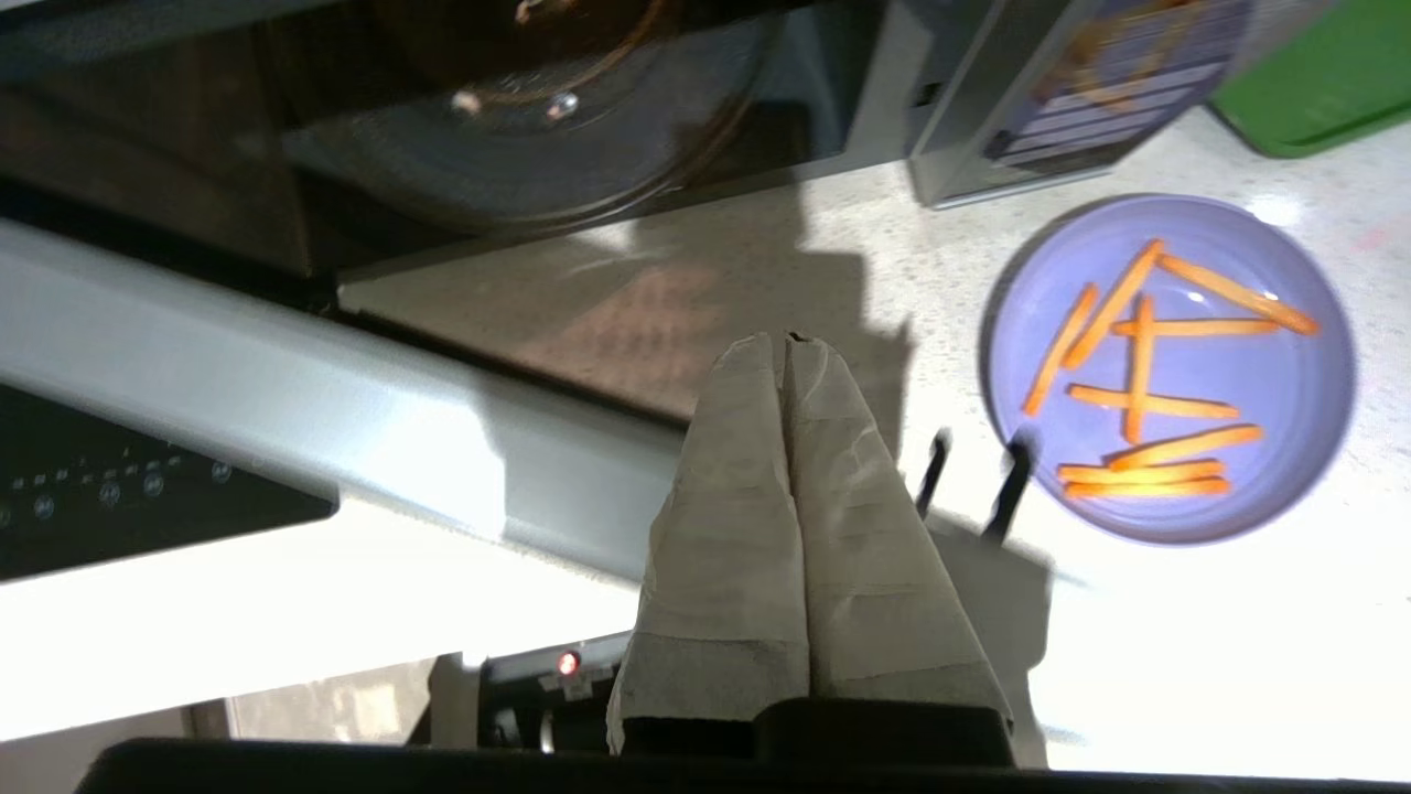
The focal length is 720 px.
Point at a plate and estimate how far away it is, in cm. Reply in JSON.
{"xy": [1281, 373], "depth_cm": 40.1}
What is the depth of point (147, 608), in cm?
45.5
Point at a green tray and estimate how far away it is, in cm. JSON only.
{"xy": [1325, 92], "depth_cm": 40.5}
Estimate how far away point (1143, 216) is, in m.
0.403
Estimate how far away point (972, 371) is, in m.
0.409
